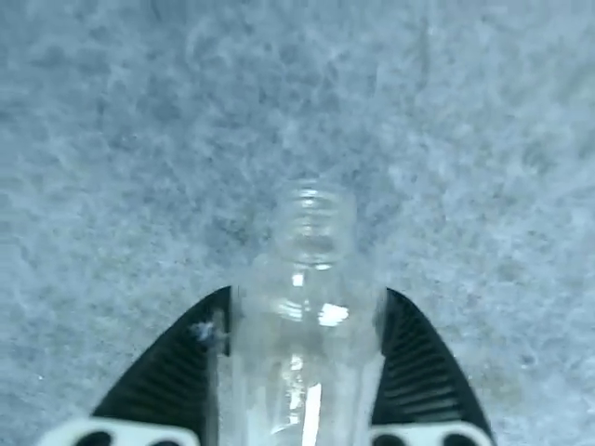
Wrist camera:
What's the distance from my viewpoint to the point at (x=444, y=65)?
0.098 meters
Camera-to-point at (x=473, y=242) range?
0.120 meters
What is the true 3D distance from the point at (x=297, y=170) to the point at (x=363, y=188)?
0.019 meters
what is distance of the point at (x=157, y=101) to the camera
0.108 meters
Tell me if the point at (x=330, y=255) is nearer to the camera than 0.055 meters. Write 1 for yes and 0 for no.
0
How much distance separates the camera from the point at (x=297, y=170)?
0.114 meters
